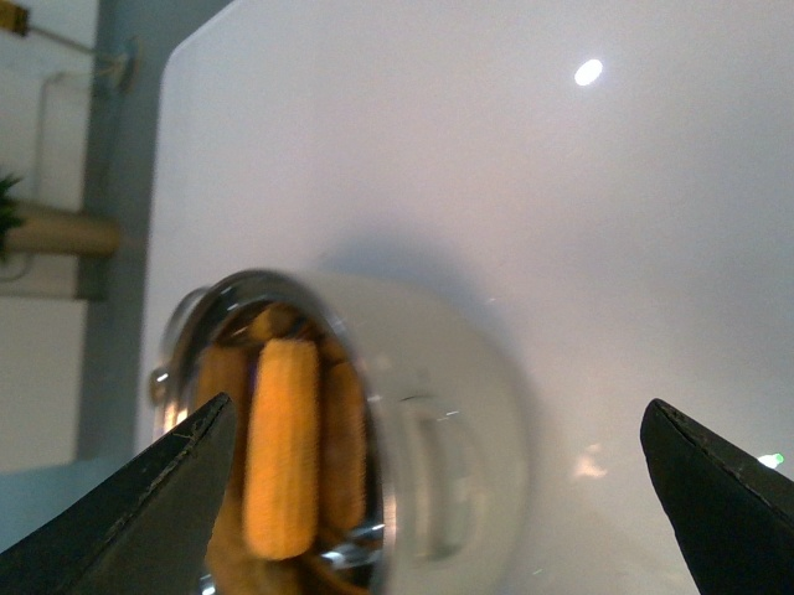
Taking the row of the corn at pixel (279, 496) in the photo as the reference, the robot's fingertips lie above it.
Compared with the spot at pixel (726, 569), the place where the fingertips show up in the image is higher.
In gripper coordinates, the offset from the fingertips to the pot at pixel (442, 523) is 1.2cm to the right, 12.8cm down and 6.7cm forward.
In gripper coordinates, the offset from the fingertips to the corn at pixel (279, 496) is 8.5cm to the left, 19.9cm down and 13.8cm forward.
